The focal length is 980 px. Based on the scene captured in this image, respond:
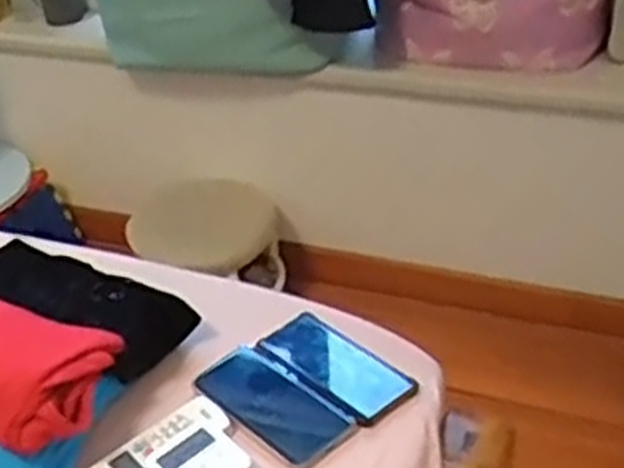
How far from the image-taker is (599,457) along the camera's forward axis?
55.31 inches

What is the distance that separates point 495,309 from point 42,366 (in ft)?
3.405

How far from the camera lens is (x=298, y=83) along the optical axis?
165.0cm

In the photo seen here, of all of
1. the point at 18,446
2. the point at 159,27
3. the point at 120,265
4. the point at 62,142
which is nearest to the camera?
the point at 18,446

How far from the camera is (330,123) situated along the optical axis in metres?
1.709

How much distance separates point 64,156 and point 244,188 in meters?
0.360

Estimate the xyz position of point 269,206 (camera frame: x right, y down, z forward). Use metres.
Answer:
(-0.080, -0.053, 1.856)

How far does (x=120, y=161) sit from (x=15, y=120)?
21.4 centimetres

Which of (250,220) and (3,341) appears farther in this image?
(250,220)

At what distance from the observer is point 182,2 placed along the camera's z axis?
157.5cm

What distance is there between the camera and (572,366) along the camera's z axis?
5.635 ft

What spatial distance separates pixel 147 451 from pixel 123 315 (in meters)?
0.148

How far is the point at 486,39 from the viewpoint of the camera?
1.547 meters

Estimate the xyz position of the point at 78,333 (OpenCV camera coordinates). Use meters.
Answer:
(-0.220, 0.094, 0.913)

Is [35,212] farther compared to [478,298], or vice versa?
[35,212]

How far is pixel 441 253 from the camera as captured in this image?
1965 millimetres

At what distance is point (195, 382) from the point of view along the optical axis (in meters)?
0.947

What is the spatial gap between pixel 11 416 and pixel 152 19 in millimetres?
926

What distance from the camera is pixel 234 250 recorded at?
1945 mm

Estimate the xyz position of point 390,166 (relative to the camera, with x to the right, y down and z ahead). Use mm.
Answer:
(142, -122, 1781)

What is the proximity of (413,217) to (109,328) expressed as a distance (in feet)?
3.396

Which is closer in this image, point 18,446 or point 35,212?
point 18,446

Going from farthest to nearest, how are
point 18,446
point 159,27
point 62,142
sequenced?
point 62,142 > point 159,27 > point 18,446
